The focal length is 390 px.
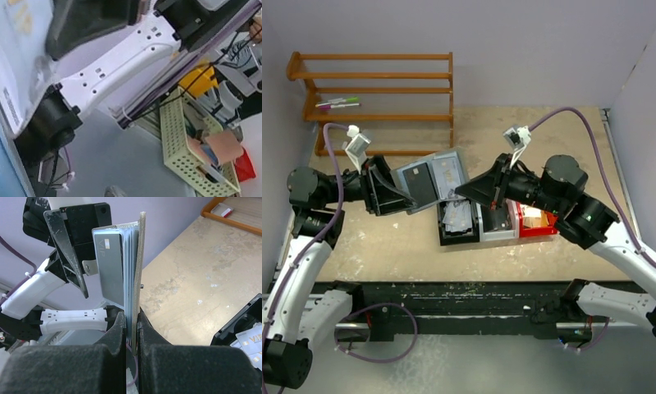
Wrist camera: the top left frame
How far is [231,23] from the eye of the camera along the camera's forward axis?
33.42 inches

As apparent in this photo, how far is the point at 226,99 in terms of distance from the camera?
1.557 meters

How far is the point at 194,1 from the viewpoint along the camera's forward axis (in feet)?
1.988

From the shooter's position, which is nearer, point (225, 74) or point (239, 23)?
point (239, 23)

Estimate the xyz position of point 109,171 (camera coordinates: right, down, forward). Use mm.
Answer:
(-47, 154, 821)

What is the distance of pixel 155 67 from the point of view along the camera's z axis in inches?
37.03

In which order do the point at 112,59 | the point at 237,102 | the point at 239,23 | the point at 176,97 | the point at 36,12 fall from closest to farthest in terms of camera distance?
the point at 36,12 < the point at 112,59 < the point at 239,23 < the point at 176,97 < the point at 237,102

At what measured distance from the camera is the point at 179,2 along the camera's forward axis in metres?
0.611

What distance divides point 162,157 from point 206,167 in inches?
4.36

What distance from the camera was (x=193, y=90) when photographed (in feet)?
3.980

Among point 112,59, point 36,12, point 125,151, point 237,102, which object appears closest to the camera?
point 36,12

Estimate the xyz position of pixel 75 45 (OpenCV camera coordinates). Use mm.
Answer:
(-30, -28, 210)

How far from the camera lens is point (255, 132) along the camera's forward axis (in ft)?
11.483

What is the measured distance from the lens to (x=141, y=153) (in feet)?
3.161

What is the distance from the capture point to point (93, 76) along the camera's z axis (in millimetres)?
598

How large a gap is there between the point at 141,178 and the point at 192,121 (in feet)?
1.076

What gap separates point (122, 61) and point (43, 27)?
0.418m

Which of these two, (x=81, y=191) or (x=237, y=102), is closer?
(x=81, y=191)

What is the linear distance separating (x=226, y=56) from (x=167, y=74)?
0.449 ft

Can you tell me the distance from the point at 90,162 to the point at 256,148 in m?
2.859

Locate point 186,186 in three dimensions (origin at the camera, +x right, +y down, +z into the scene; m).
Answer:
(0.140, 0.227, 1.019)

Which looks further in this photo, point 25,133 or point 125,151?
point 125,151

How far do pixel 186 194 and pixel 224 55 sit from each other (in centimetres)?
35.4
